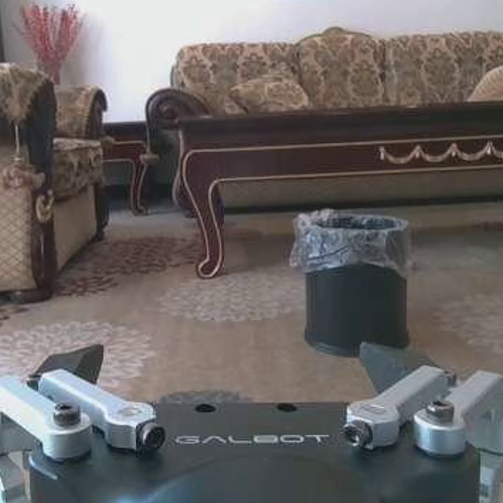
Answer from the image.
Judging by the image, how wide do you think the trash bin is? No need to be exact. Don't use digits.
twenty centimetres

How far is the trash bin from me, looking through this camera? No need to be exact. Don't use digits.
one hundred seven centimetres

